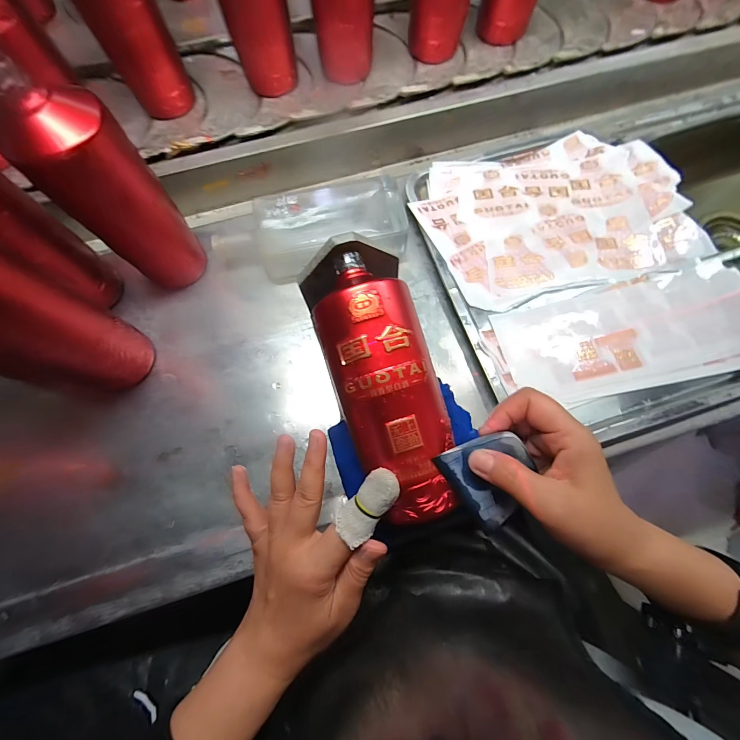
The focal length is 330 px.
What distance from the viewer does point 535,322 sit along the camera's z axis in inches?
14.88

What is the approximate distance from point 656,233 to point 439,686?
515 mm

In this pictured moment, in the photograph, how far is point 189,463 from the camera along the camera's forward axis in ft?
1.127

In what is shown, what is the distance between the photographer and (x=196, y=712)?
0.224m

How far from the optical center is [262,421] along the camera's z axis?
0.356 metres

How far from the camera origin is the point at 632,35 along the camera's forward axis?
19.09 inches

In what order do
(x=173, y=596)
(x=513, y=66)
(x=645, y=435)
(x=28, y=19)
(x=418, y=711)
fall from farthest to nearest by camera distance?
(x=513, y=66) > (x=28, y=19) > (x=645, y=435) > (x=173, y=596) > (x=418, y=711)

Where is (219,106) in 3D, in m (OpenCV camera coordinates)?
(-0.214, -0.375, 0.469)

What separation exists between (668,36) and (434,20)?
0.356 metres

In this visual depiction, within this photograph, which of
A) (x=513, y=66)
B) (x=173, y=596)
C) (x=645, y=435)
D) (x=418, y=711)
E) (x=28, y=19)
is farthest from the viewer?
(x=513, y=66)

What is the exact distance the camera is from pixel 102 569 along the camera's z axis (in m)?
0.313

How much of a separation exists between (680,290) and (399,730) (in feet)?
1.644

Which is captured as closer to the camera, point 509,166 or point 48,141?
point 48,141

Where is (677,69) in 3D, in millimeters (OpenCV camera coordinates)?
(445, -434, 477)

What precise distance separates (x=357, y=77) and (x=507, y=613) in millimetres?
656

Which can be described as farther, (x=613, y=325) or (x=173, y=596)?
(x=613, y=325)

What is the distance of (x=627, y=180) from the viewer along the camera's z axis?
0.423 metres

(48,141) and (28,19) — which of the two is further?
(28,19)

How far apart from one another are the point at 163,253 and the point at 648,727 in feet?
1.708

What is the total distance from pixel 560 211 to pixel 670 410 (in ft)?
0.880

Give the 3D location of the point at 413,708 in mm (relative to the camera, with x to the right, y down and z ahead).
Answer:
(30, 233, 227)

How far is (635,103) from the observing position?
518mm

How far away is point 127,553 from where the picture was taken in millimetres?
317
